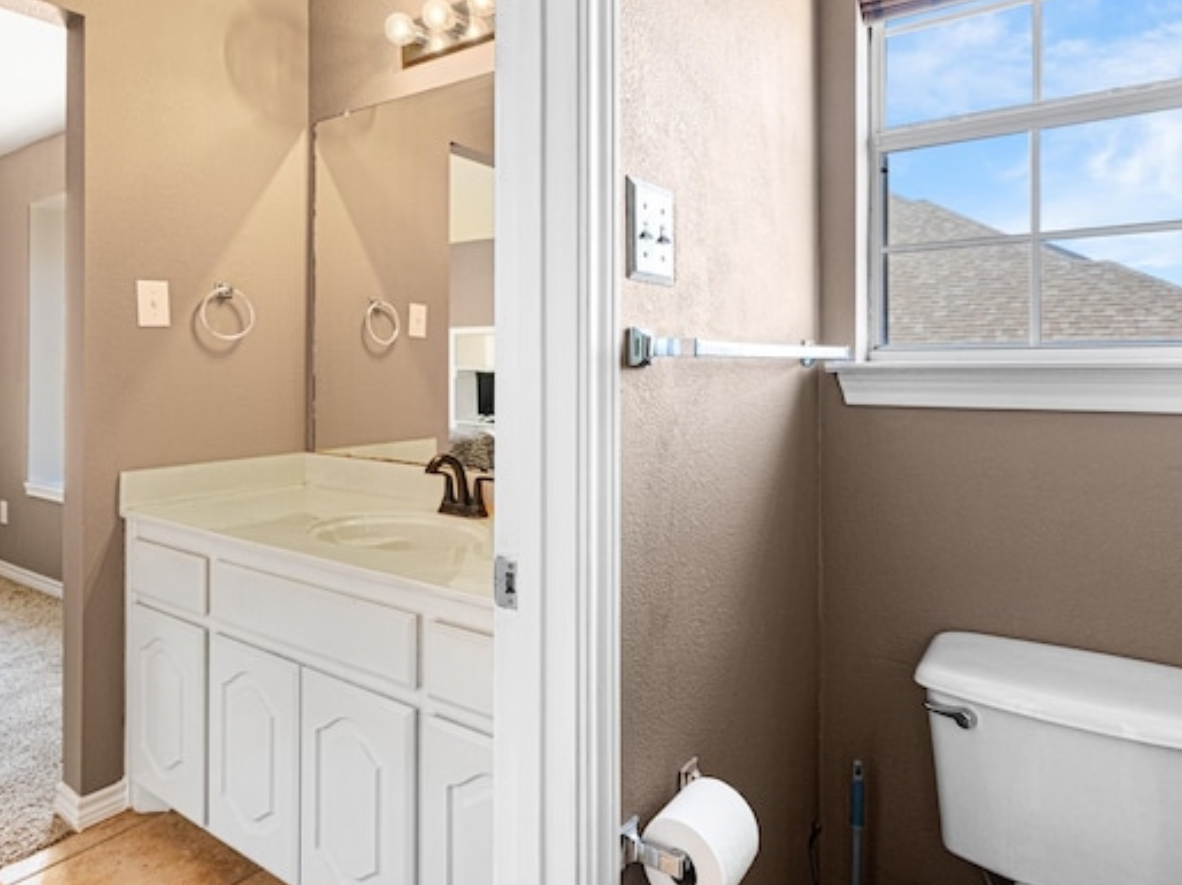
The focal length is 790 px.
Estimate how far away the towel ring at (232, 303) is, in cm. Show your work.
Edges: (224, 282), (224, 345)
Real span ≈ 18.4 cm
Span in the image = 345 − 282 = 63 px
Depth = focal length × real span ÷ span in the image = 790 × 18.4 ÷ 63 = 230.7 cm
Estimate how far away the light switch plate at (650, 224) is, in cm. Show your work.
Edges: (650, 182), (651, 282)
Real span ≈ 13.3 cm
Span in the image = √((651 − 650)² + (282 − 182)²) = 100 px
Depth = focal length × real span ÷ span in the image = 790 × 13.3 ÷ 100 = 105.1 cm
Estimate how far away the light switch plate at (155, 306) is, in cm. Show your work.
Edges: (153, 279), (153, 327)
Real span ≈ 13.0 cm
Span in the image = 327 − 279 = 48 px
Depth = focal length × real span ÷ span in the image = 790 × 13.0 ÷ 48 = 214.0 cm
